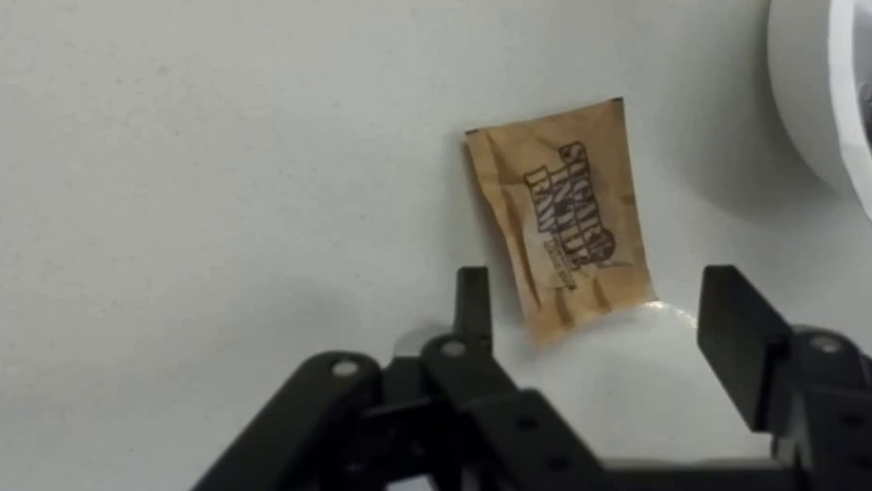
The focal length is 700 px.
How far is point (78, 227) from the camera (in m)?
0.16
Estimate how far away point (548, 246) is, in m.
0.20
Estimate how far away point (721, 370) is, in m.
0.15
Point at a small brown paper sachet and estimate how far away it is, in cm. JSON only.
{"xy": [570, 219], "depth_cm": 20.0}
